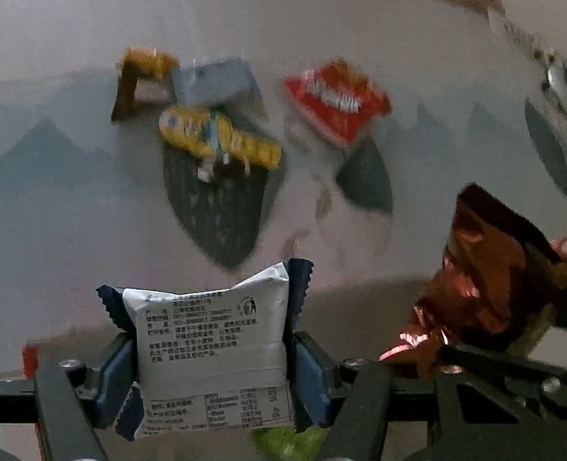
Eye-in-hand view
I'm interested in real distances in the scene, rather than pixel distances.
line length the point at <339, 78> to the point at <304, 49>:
7.6 centimetres.
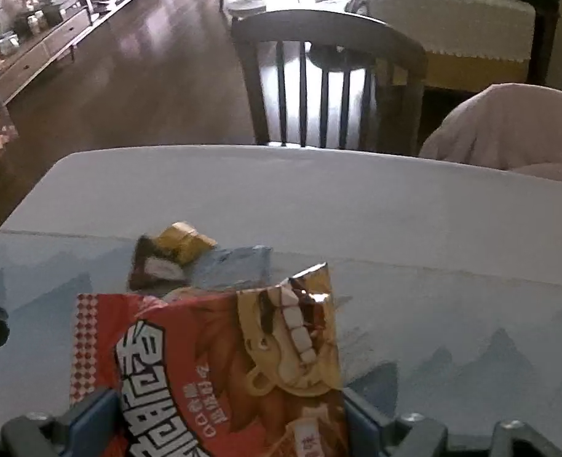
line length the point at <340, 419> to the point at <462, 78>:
193.4 centimetres.
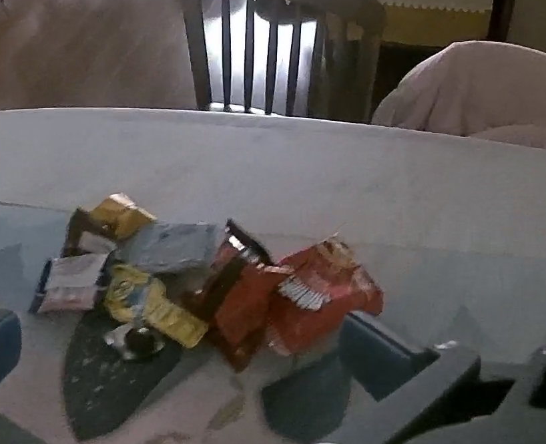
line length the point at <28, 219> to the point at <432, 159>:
46.2 centimetres.
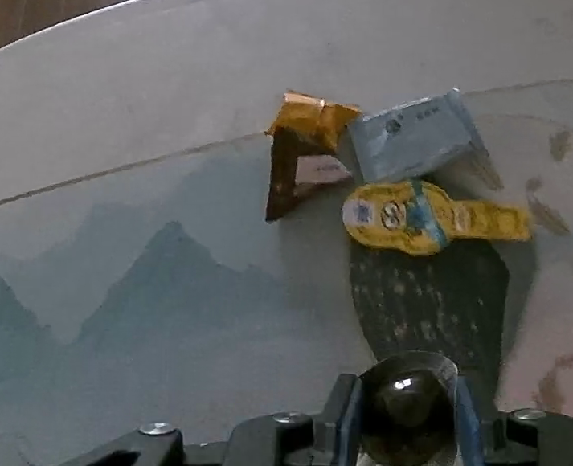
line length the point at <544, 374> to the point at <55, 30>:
48.4 centimetres.
